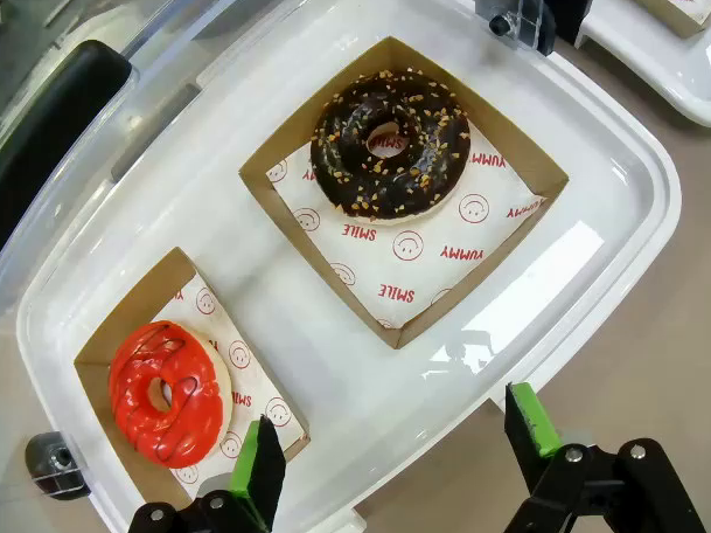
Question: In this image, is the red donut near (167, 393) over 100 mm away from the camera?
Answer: Yes

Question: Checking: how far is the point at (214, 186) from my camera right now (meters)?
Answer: Estimated at 0.277 m.

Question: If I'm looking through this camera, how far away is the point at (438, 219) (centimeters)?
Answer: Roughly 23.9 cm.

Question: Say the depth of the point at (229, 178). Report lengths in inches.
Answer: It's about 10.9 in away.

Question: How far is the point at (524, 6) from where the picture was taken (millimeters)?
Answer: Looks like 192 mm.

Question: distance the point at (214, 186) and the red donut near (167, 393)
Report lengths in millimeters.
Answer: Somewhere around 142 mm.

